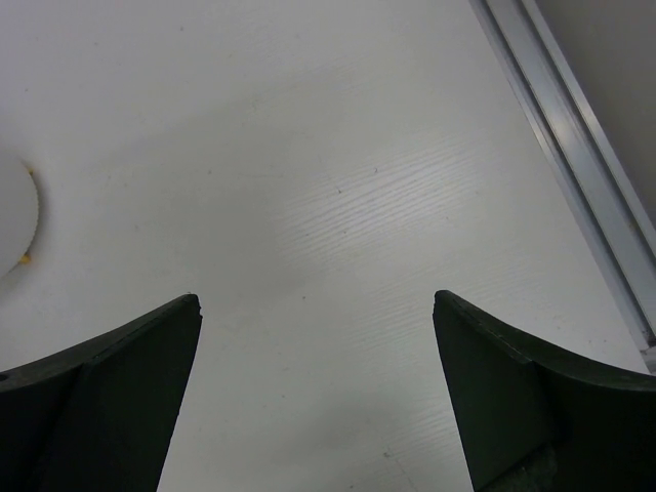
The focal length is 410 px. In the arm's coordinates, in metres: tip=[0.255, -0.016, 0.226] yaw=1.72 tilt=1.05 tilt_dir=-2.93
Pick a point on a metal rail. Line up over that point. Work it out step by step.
Metal rail: pixel (574, 154)
Where the gripper would land: (353, 310)
Offset right in the image: about 0.196 m
Offset up in the image: about 0.131 m
Image right, in the arm's axes = (cos(yaw), sin(yaw)) = (cos(1.72), sin(1.72)) = (-0.149, 0.989)
Image up, in the arm's axes = (-sin(yaw), cos(yaw)) = (-0.989, -0.149)
Move = offset right * image right + offset up * image up = 0.196 * (-0.149, 0.989) + 0.131 * (-0.989, -0.149) = (-0.159, 0.174) m
Target = tip + move = (0.255, -0.016) + (-0.159, 0.174) = (0.096, 0.158) m
Length of the move = sqrt((-0.159)^2 + 0.174^2) = 0.236 m
Already lined up (within 0.02 m)? 0.236 >= 0.02, so no
